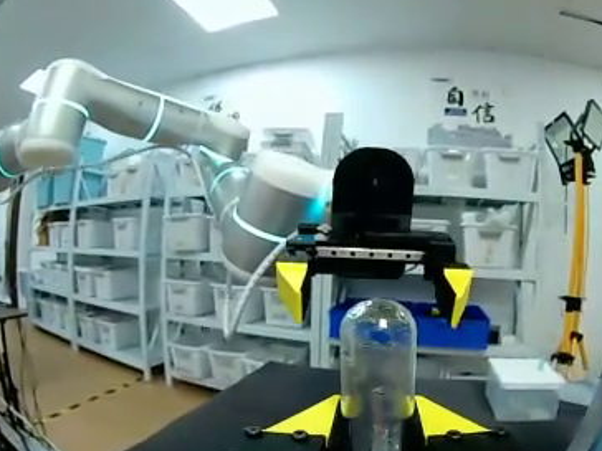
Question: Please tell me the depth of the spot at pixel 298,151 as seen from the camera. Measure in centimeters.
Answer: 216.0 cm

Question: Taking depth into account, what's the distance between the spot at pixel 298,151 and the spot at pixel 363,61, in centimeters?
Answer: 101.2 cm

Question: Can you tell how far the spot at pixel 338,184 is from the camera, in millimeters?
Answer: 288 mm

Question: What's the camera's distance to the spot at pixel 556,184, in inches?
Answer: 73.6 in

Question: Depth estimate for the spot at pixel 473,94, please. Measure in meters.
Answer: 2.176 m

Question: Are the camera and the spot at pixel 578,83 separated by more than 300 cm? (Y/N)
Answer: N

